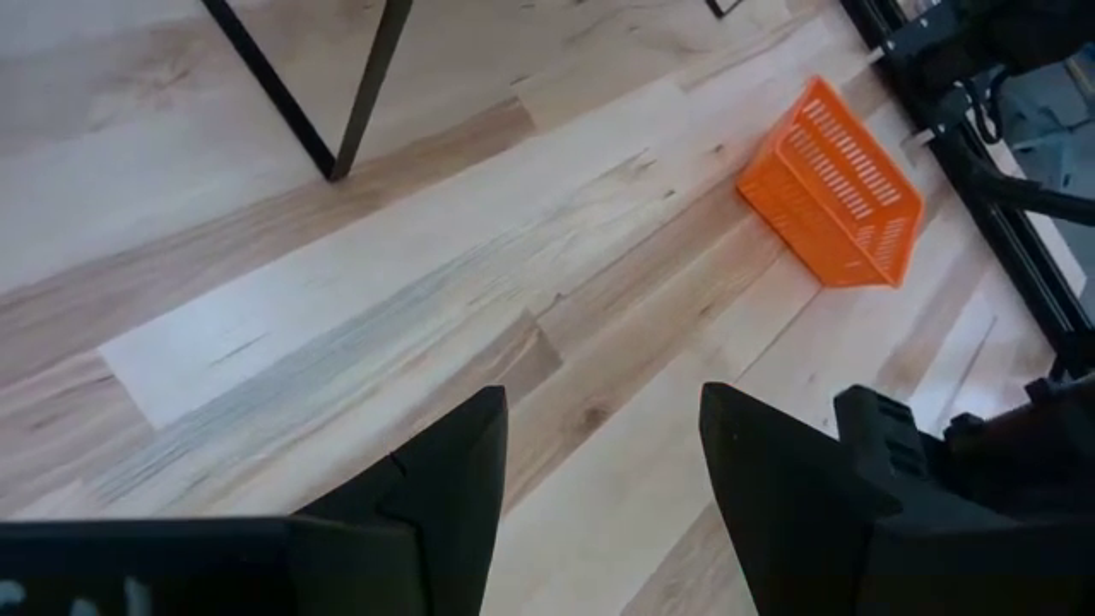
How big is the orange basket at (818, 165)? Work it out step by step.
Physical size ~ 16.0 cm
Edges: (775, 128), (905, 270)
Size in the image = sqrt((905 - 775)**2 + (270 - 128)**2) = 193 px
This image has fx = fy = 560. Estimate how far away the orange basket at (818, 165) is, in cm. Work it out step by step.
Depth = focal length * physical size / size in the image = 560 * 16.0 / 193 = 46.4 cm
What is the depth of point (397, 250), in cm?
30.4
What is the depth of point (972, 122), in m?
0.64
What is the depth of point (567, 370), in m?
0.34
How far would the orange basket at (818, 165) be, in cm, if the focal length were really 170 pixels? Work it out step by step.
Depth = focal length * physical size / size in the image = 170 * 16.0 / 193 = 14.1 cm
